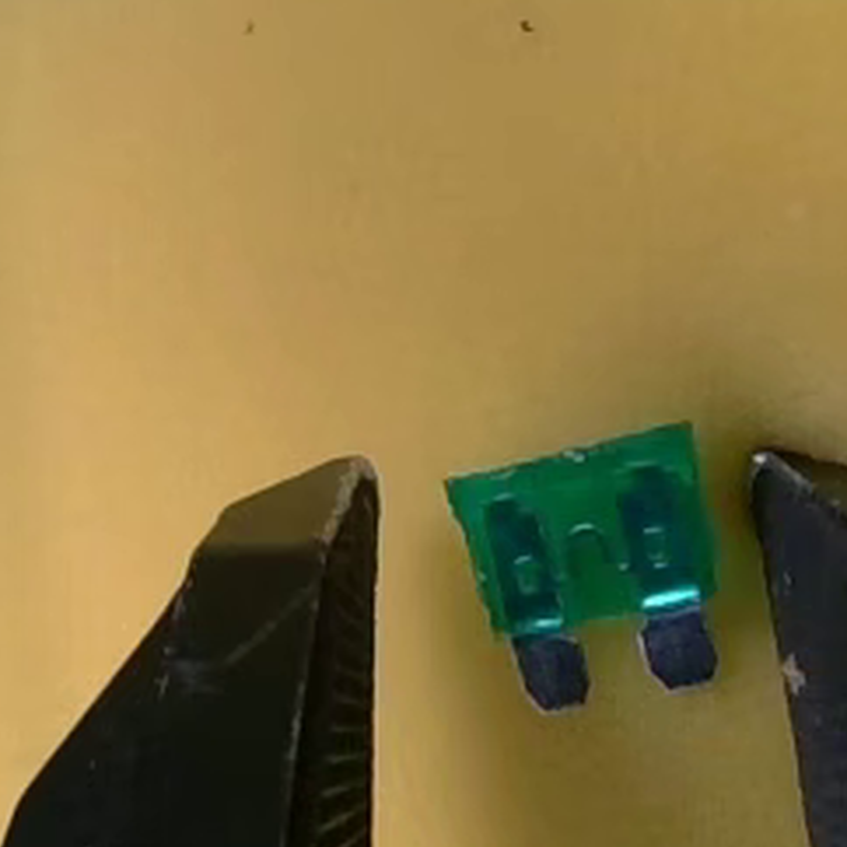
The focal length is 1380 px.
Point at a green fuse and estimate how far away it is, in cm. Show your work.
Pixel: (582, 533)
Endpoints: (485, 603), (713, 548)
Apparent size = sqrt((713 - 485)**2 + (603 - 548)**2) = 235 px
True size ~ 1.6 cm
Depth = focal length * true size / apparent size = 1380 * 1.6 / 235 = 9.4 cm
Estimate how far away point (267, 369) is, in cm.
11.9
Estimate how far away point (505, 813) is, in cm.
10.2
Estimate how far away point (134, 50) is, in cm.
13.2
